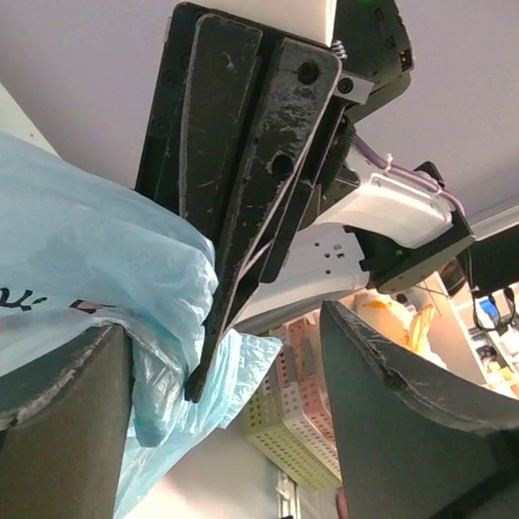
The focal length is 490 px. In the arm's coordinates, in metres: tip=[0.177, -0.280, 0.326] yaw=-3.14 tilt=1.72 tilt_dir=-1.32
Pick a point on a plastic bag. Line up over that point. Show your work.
Plastic bag: at (245, 354)
Going straight down, the gripper lands at: (214, 319)
Offset right in the image ≈ 0.045 m
Offset up in the image ≈ 0.031 m (as if seen from straight overhead; perspective puts the point's pixel below the landing spot)
Image right, in the arm's axes = (cos(yaw), sin(yaw)) = (cos(-3.14), sin(-3.14)) = (-1.000, -0.002)
Image up, in the arm's axes = (-sin(yaw), cos(yaw)) = (0.002, -1.000)
Move = offset right × image right + offset up × image up = 0.045 × (-1.000, -0.002) + 0.031 × (0.002, -1.000) = (-0.045, -0.031) m
Target = tip + move = (0.177, -0.280) + (-0.045, -0.031) = (0.132, -0.311) m
Length of the move = √((-0.045)² + (-0.031)²) = 0.055 m
Lined up already (within 0.02 m)? 0.055 ≥ 0.02, so no
